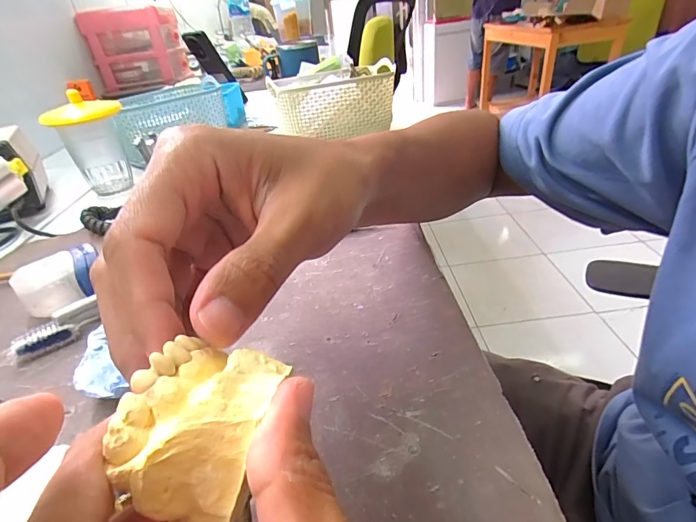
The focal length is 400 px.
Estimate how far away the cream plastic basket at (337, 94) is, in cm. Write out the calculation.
Edge pixels: (274, 113), (394, 94)
True span ≈ 17.6 cm
Apparent span = sqrt((394 - 274)^2 + (113 - 94)^2) = 121 px
Distance = focal length * true span / apparent span = 400 * 17.6 / 121 = 58.2 cm
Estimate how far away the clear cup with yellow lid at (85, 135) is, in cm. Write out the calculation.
Edge pixels: (65, 92), (133, 177)
True span ≈ 13.5 cm
Apparent span = sqrt((133 - 65)^2 + (177 - 92)^2) = 109 px
Distance = focal length * true span / apparent span = 400 * 13.5 / 109 = 49.5 cm
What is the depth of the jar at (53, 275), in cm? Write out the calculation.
Edge pixels: (16, 295), (98, 254)
True span ≈ 6.6 cm
Apparent span = sqrt((98 - 16)^2 + (295 - 254)^2) = 92 px
Distance = focal length * true span / apparent span = 400 * 6.6 / 92 = 28.7 cm
